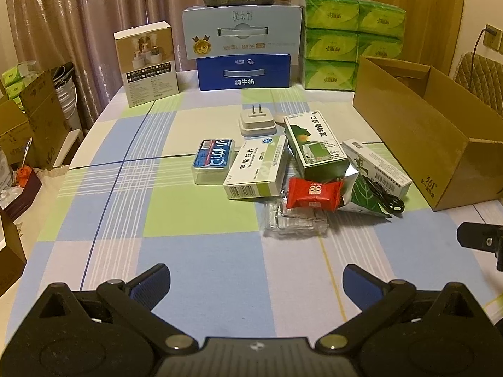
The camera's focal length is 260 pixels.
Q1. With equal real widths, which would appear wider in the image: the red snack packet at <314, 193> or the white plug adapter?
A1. the red snack packet

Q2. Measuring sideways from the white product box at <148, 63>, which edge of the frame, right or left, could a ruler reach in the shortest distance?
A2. left

